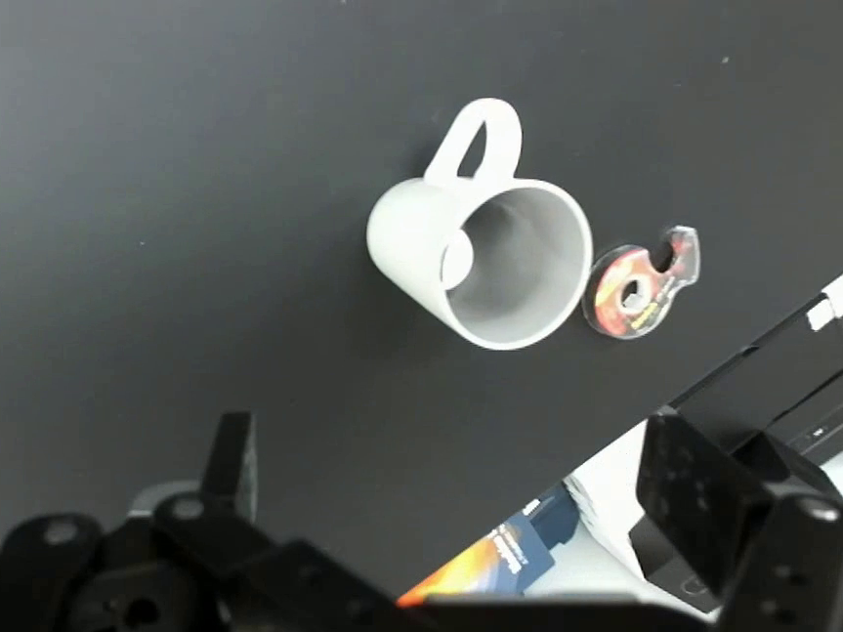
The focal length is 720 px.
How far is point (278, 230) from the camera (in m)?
0.448
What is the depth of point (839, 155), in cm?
54.1
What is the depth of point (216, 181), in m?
0.429
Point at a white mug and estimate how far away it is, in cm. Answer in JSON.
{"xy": [520, 274], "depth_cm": 41.3}
